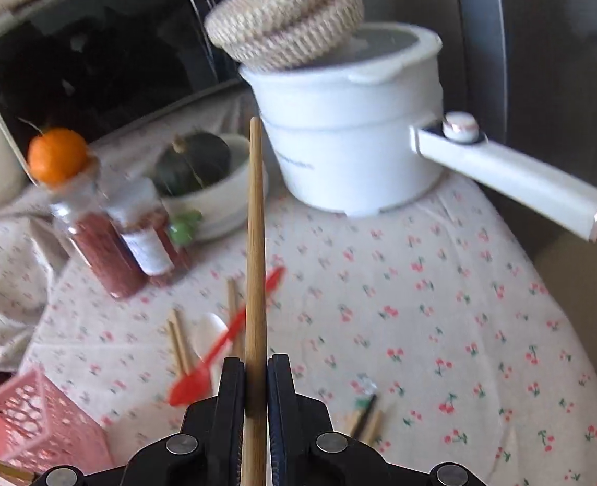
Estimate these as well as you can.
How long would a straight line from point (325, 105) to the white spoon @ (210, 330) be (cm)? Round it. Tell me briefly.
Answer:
Taking depth into account, point (325, 105) and the white spoon @ (210, 330) are 25 cm apart.
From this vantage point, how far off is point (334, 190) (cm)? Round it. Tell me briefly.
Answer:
The z-distance from the camera to point (334, 190) is 44 cm.
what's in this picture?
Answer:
a gripper is holding a wooden stick, like a chopstick, over a table with a patterned cloth, with a pot, jars, spoons and other kitchen things on it.
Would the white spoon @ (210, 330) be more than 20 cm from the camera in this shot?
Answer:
Yes
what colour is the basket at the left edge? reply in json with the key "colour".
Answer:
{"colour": "pink"}
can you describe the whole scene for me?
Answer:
a black gripper holds a wooden stick upright in front of a table covered with a cherry-print cloth. at the back there's a pot with a long handle and something woven on top, next to a bowl with a dark green squash and two jars, one with an orange fruit on it. closer in there are spoons, some thin sticks and a plastic basket at the left edge.
